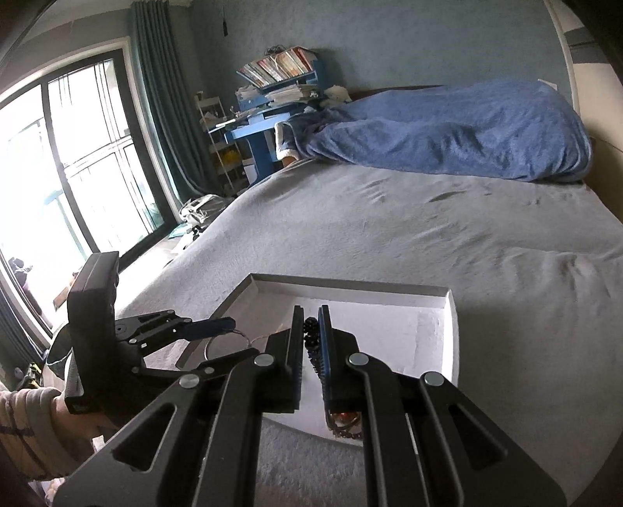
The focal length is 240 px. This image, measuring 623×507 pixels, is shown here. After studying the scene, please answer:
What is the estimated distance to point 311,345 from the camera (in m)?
0.11

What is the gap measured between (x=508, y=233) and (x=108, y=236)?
242.5cm

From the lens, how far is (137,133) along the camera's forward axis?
4.890ft

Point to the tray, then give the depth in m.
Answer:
(447, 335), 0.218 m

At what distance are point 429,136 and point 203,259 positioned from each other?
33.56 inches

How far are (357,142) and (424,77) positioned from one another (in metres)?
0.94

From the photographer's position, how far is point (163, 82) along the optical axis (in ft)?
4.39

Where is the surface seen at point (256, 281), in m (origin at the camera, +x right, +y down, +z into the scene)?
(-0.083, 0.041, 0.373)

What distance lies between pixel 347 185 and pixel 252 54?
177.0cm

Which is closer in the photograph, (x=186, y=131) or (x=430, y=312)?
(x=430, y=312)

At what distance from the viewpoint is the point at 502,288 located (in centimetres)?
25.5

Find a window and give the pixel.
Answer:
(70, 163)

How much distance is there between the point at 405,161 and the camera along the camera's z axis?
0.80 meters

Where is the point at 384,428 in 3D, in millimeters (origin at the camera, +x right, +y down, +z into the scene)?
(19, 44, 48)

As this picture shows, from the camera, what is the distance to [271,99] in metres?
1.17

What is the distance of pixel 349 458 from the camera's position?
0.502ft

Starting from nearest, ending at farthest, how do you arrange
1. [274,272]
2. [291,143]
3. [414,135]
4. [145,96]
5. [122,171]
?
[274,272]
[414,135]
[291,143]
[145,96]
[122,171]

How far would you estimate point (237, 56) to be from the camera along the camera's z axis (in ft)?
5.00

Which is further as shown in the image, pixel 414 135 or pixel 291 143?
pixel 291 143
